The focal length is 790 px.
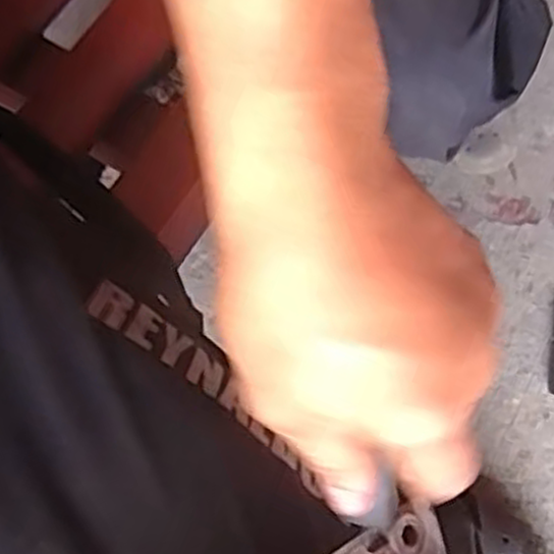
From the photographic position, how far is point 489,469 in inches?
34.76

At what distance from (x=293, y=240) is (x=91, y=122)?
45.8cm

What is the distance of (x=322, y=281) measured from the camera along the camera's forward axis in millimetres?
217

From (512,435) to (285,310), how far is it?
0.752m

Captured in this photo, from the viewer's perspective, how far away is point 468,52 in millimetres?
506

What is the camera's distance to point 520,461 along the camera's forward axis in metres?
0.886

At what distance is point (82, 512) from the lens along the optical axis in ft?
1.174

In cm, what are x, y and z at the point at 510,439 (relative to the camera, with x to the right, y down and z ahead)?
(27.5, 19.1, 89.5)

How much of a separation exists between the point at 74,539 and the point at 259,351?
0.588 feet

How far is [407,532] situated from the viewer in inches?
11.90

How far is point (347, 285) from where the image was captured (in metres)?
0.218

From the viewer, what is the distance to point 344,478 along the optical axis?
0.263 meters

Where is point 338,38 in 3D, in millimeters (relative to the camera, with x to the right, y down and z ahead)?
(17, -63, 211)

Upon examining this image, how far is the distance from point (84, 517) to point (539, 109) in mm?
856

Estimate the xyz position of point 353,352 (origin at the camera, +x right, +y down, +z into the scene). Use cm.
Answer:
(2.2, 2.1, 21.7)

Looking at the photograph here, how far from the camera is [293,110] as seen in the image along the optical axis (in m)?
0.206

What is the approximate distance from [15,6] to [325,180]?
53.2 cm

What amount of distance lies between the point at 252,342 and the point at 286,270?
0.084ft
